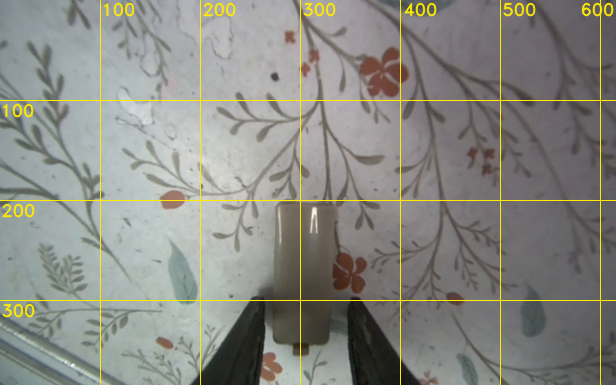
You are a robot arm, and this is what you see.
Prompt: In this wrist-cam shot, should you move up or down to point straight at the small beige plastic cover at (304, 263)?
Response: up

